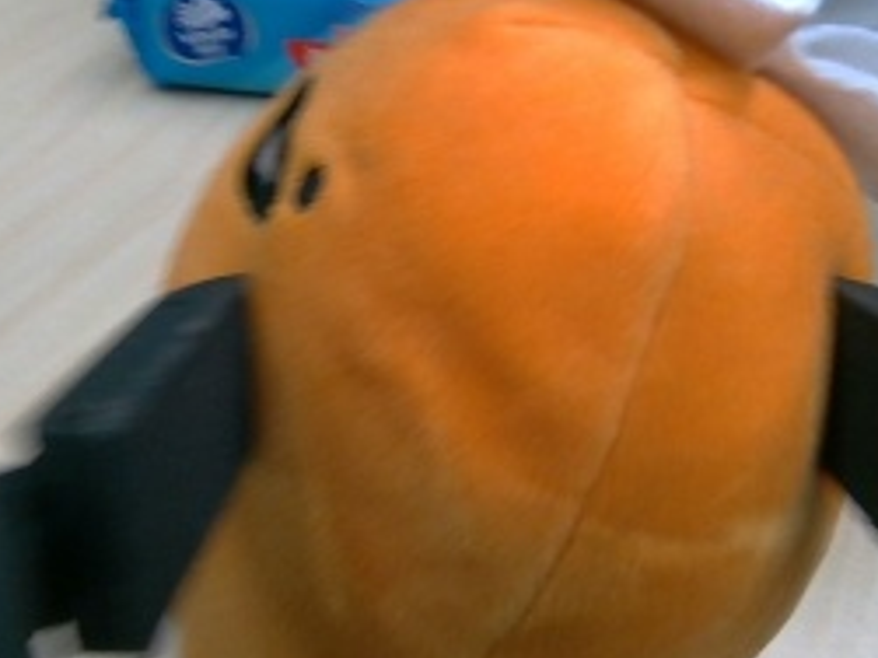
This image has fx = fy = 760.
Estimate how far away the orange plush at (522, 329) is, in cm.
8.2
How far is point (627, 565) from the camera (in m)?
0.08
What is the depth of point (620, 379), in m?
0.08
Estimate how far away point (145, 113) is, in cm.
29.6
